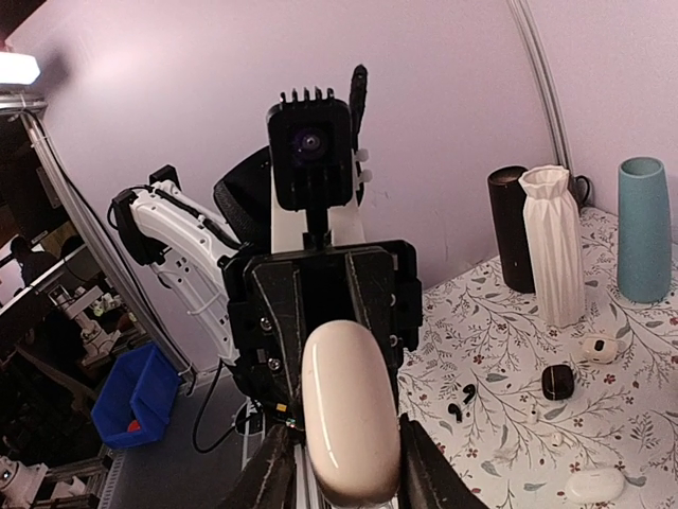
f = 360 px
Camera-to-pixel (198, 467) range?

About 0.534 m

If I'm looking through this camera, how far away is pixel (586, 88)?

About 0.556 m

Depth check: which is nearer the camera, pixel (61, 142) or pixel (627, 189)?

Pixel (627, 189)

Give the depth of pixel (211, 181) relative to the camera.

About 0.661 m

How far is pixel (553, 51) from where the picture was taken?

About 0.590 m

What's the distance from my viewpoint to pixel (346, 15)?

About 0.580 m

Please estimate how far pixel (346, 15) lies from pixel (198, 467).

About 0.871 m

